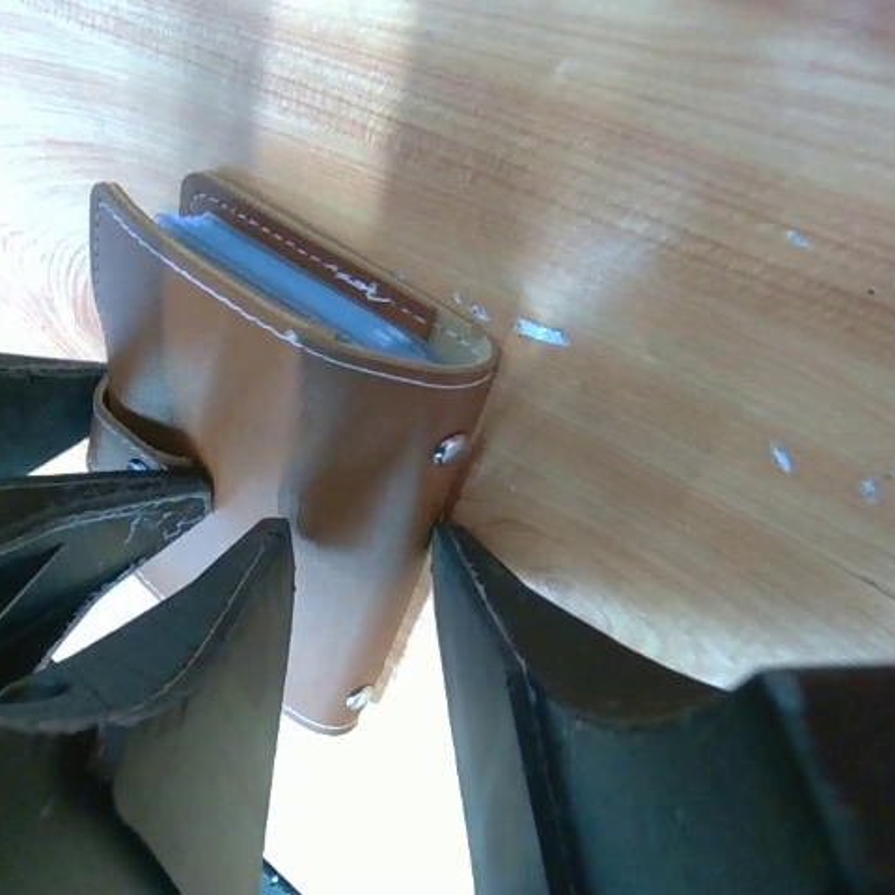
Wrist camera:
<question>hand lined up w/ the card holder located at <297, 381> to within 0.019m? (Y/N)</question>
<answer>N</answer>
